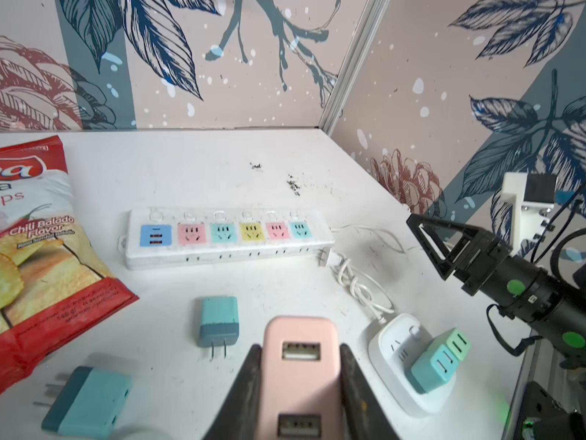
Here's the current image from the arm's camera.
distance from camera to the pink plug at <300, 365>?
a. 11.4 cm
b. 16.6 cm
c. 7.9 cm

c.

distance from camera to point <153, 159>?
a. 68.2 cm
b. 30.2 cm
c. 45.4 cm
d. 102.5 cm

c.

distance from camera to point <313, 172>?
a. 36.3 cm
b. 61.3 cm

b.

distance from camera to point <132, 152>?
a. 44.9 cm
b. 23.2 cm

a.

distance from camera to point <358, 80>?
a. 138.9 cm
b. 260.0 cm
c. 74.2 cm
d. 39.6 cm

c.

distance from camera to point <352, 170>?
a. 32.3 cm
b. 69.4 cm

b.

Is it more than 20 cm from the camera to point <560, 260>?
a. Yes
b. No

a.

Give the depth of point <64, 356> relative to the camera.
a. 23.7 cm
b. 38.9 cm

a.

